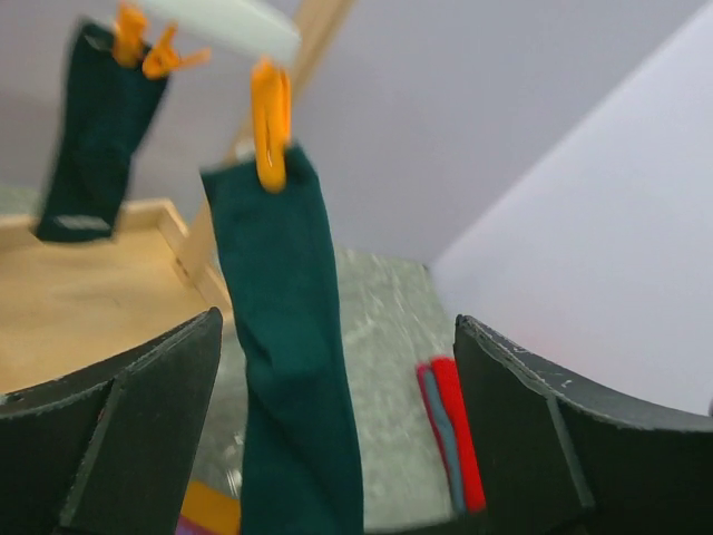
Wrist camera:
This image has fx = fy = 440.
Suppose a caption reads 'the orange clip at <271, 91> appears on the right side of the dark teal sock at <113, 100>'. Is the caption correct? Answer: Yes
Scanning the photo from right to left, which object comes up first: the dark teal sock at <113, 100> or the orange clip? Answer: The orange clip
